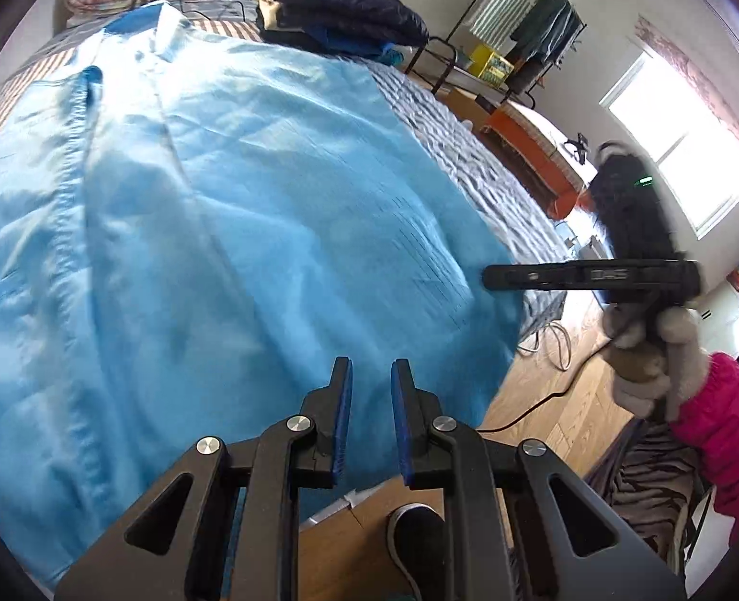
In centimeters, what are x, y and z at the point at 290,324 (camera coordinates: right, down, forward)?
(-4.2, 1.3, 15.4)

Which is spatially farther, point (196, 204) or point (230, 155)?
point (230, 155)

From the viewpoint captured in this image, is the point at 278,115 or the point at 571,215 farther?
the point at 571,215

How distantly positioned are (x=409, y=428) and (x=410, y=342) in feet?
0.329

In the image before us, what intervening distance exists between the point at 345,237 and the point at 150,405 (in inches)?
6.35

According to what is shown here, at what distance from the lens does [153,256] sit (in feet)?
0.451

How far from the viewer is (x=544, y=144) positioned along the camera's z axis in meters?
1.296

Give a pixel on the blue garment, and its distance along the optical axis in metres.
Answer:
(235, 219), 0.168 metres

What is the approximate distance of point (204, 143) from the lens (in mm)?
190

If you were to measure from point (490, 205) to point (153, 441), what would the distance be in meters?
0.398

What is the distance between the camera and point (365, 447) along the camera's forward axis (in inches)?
5.44

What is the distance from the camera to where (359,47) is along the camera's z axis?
0.388 metres

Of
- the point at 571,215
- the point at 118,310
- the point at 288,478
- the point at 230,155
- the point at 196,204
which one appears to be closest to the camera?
the point at 288,478

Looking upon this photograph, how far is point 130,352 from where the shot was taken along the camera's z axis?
11.2 centimetres

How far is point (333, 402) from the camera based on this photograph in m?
0.093

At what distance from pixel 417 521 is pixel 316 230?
1.604ft

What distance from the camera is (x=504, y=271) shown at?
0.210 metres

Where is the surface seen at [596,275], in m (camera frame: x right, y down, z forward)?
(0.143, -0.015, 0.146)
